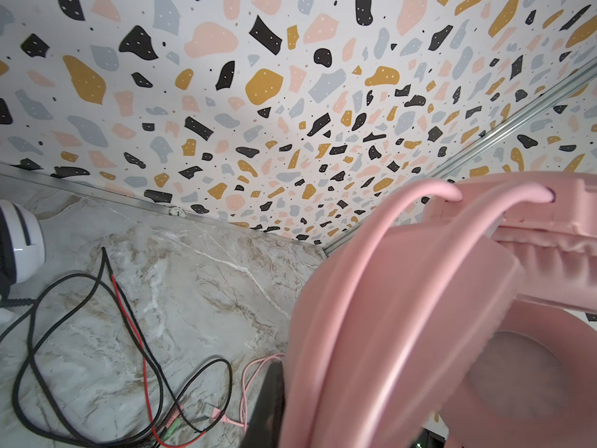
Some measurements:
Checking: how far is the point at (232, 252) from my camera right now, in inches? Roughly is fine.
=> Maybe 25 inches.
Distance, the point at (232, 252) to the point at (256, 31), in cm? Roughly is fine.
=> About 44 centimeters apart.
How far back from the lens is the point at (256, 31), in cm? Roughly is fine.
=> Approximately 37 centimeters.
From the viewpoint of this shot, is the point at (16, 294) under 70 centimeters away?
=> Yes
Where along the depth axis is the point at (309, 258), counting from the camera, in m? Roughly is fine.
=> Looks like 0.89 meters.
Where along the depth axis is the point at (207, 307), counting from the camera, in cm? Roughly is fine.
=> That's 51 centimeters.
